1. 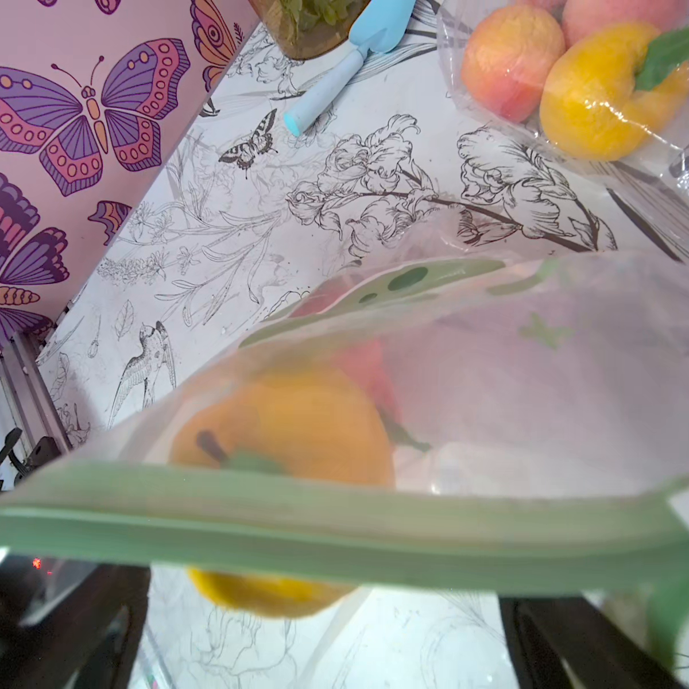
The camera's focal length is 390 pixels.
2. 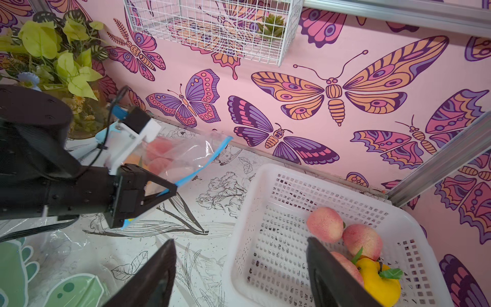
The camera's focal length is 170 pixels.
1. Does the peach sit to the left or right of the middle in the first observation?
Right
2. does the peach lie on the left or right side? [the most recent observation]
Right
